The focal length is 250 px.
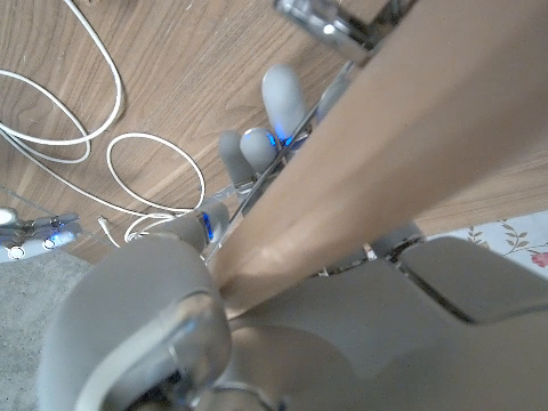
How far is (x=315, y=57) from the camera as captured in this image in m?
0.26

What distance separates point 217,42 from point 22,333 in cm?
86.8

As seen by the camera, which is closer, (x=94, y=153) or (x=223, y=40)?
(x=223, y=40)

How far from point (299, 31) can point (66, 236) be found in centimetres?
33.7

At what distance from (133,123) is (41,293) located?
68.2 centimetres

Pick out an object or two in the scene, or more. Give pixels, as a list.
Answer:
- slat (391, 160)

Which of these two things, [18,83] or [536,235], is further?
[536,235]

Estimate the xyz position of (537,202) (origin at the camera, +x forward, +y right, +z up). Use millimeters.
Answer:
(372, 343, 3)

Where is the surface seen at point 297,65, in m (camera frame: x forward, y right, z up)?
(0.266, 0.022, 0.131)

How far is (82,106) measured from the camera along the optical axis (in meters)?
0.33

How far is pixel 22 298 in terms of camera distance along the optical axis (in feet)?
2.10

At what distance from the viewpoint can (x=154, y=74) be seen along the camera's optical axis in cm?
28.6

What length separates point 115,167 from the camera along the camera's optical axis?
414 millimetres

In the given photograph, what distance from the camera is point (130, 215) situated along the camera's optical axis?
0.53 m

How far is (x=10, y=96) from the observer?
1.073ft

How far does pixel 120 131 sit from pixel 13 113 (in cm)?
17.3

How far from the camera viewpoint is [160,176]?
418 millimetres

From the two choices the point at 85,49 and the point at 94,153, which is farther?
the point at 94,153
